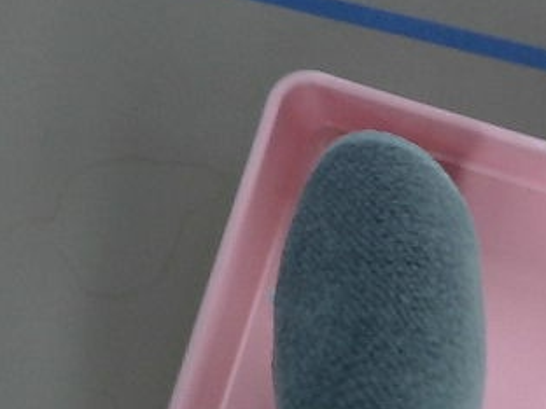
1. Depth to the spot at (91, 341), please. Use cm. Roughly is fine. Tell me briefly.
The distance between the lens and the spot at (91, 341) is 41 cm.
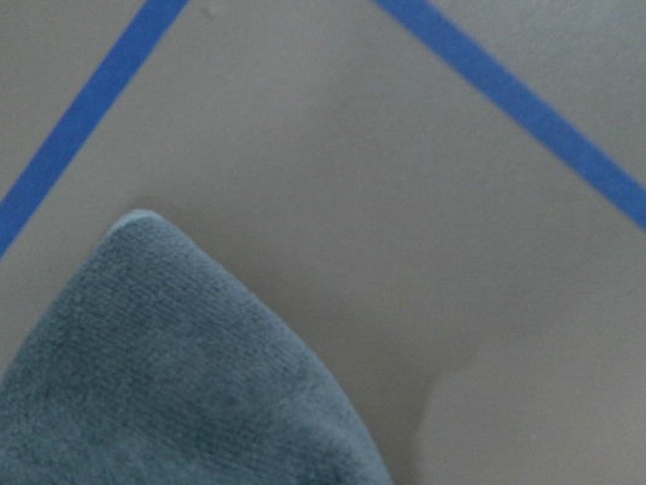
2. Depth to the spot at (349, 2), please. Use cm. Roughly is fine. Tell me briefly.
The distance between the lens and the spot at (349, 2) is 16 cm.
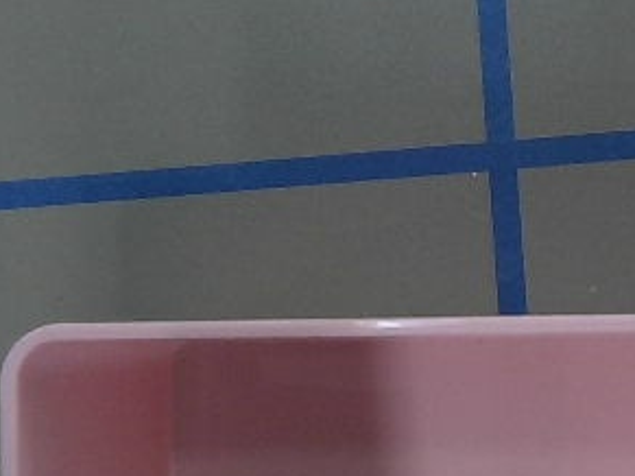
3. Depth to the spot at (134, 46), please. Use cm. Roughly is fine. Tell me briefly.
The distance between the lens and the spot at (134, 46) is 37 cm.
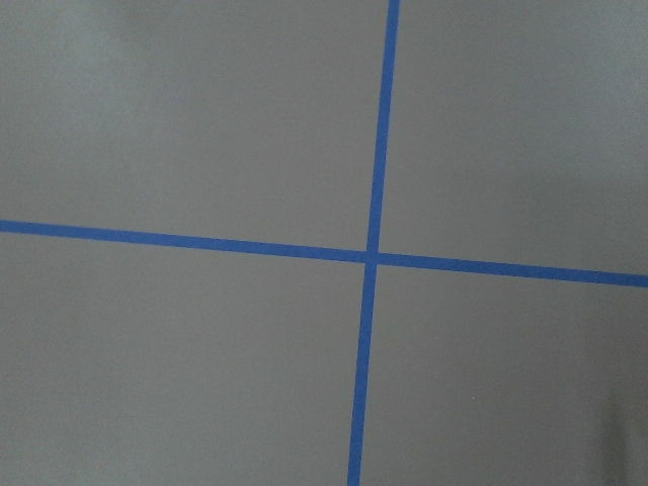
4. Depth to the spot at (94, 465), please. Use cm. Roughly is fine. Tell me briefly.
The distance between the lens and the spot at (94, 465) is 38 cm.
